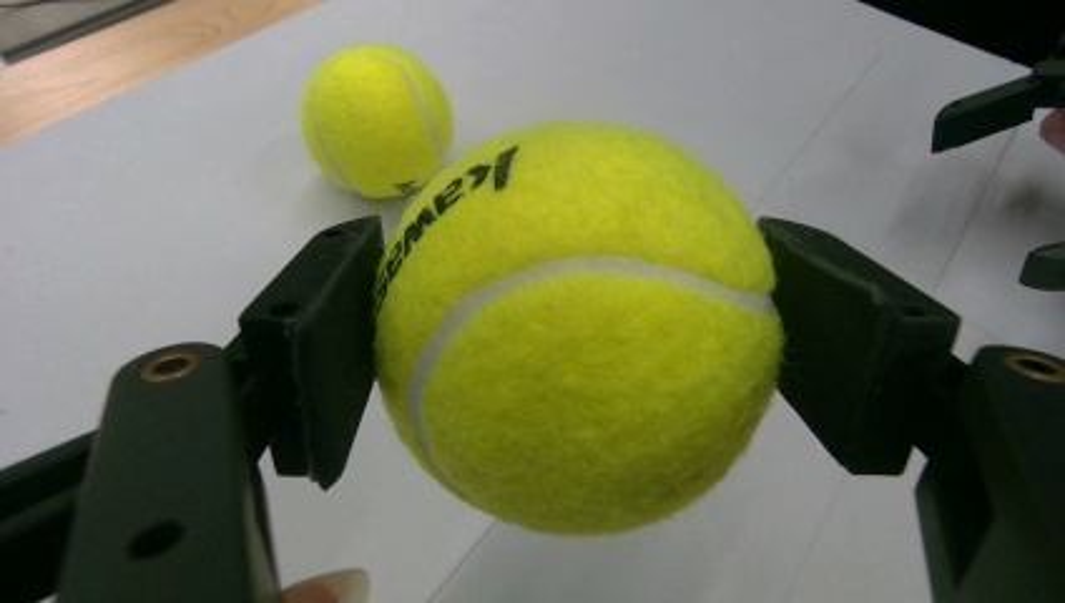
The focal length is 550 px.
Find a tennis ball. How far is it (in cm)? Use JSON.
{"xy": [578, 322], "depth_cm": 7.4}
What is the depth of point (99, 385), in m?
0.207
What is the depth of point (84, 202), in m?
0.255
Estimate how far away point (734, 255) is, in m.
0.082
